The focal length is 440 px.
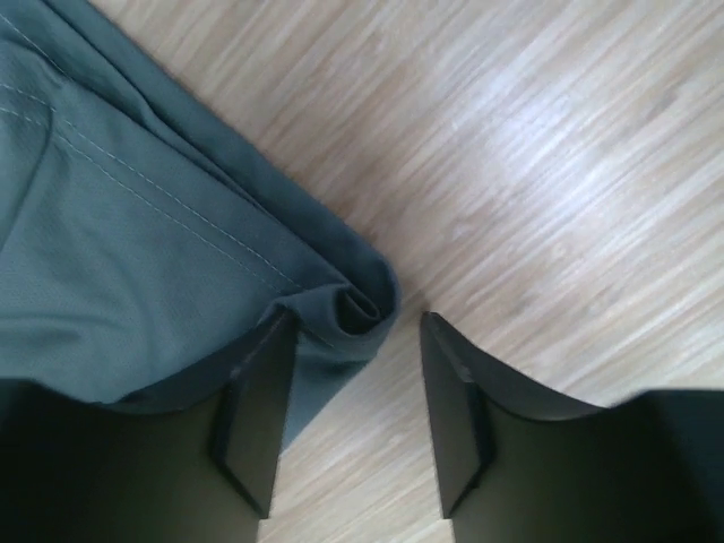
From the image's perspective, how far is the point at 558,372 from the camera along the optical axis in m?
0.15

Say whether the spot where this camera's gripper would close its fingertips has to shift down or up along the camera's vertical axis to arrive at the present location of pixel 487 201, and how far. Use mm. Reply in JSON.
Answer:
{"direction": "up", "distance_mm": 39}

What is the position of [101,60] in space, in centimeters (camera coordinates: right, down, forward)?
(-7.8, -6.2, 12.9)

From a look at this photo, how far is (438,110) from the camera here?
130 millimetres

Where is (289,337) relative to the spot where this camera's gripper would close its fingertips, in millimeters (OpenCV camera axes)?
(-20, 2, -13)

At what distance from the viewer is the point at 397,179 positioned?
0.450 feet

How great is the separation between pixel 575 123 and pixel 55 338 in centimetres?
19.3

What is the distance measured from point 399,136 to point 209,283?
0.08 metres

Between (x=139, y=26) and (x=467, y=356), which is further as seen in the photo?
(x=139, y=26)

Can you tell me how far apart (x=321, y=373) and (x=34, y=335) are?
109 millimetres

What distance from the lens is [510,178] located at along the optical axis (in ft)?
0.44

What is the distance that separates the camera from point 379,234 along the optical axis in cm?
14.3

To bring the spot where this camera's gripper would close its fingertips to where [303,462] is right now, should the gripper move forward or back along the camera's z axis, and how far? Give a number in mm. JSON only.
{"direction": "forward", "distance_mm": 27}

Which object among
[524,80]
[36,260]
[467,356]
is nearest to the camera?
[467,356]

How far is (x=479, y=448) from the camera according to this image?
0.246ft

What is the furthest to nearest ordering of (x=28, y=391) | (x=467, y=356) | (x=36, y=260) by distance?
(x=36, y=260), (x=467, y=356), (x=28, y=391)

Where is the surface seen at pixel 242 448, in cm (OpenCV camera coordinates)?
(-2.4, 3.5, 8.7)

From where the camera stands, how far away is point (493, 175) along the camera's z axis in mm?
135

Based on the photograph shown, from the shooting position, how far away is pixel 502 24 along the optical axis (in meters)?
0.12

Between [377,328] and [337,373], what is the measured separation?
0.083 feet

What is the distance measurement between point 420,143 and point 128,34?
0.09 m

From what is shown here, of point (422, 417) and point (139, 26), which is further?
point (422, 417)

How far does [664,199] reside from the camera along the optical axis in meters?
0.13

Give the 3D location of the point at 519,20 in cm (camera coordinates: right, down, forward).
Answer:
(4.3, -6.9, 12.1)

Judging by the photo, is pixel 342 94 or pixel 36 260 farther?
pixel 36 260

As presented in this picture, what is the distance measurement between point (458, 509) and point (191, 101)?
13.0 cm

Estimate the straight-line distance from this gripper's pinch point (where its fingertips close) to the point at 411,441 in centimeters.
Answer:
5.5
